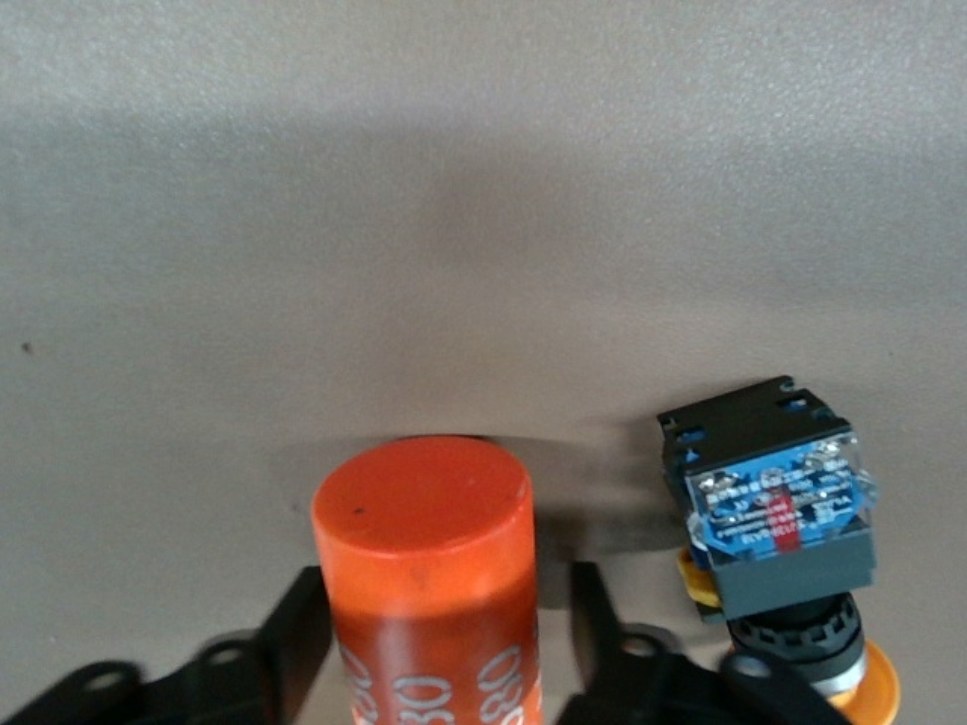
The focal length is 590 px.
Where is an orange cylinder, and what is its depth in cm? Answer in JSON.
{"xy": [426, 580], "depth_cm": 10.6}
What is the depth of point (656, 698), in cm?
9.6
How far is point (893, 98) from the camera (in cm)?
11.5
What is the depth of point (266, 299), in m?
0.134
